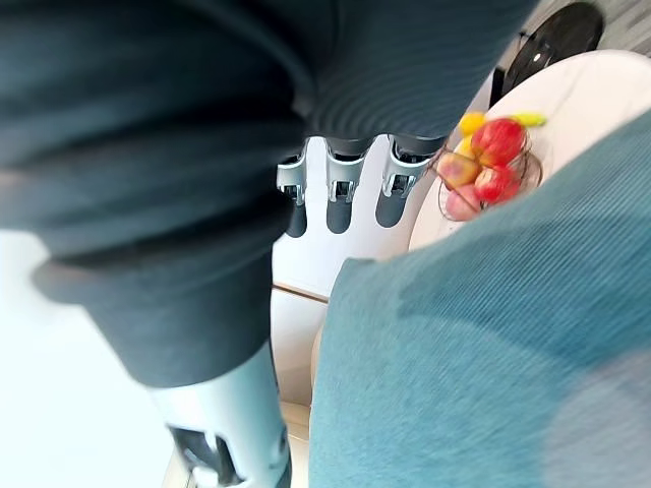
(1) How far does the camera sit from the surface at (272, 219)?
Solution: Depth: 6.2 centimeters.
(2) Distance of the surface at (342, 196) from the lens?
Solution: About 16.8 centimeters from the camera.
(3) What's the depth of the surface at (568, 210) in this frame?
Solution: It's roughly 12.5 centimeters from the lens.
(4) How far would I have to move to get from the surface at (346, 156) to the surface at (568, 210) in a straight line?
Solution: It comes to 9.3 centimeters.
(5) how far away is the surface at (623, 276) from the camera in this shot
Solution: About 10.7 centimeters.
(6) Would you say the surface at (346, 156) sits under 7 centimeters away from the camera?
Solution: nope
